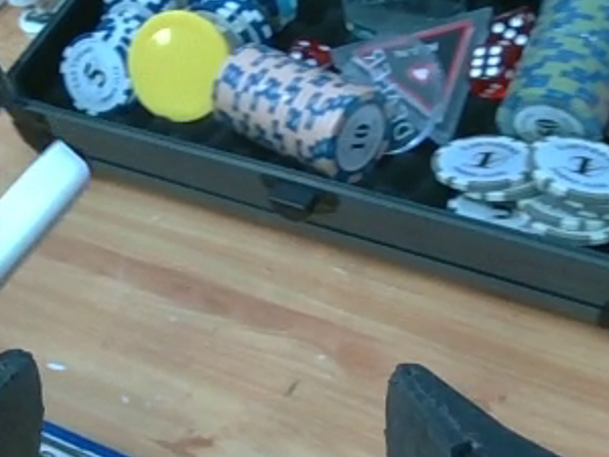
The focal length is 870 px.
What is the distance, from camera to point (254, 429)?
33.3cm

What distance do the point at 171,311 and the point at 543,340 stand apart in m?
0.152

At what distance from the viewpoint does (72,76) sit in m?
0.419

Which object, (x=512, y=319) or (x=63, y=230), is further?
(x=63, y=230)

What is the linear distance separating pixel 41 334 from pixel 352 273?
0.139 m

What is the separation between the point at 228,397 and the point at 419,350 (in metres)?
0.077

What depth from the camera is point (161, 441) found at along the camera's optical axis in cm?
33.7

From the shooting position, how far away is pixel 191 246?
1.281 ft

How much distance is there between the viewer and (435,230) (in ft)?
1.063

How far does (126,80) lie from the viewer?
408 millimetres

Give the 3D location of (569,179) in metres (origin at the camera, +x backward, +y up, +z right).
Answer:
(-0.315, 0.017, 0.093)

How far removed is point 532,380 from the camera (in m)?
0.325

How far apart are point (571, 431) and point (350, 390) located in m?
0.081

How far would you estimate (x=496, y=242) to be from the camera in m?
0.313

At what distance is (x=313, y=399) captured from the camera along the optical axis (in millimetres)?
337

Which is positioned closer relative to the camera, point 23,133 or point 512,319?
point 512,319

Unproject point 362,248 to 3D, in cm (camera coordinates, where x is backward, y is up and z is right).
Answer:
(-35.6, -0.9, 2.3)

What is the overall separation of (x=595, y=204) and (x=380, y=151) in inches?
3.63

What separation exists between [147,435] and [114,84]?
169 millimetres

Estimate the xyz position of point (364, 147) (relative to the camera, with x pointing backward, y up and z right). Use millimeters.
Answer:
(-357, 32, 23)
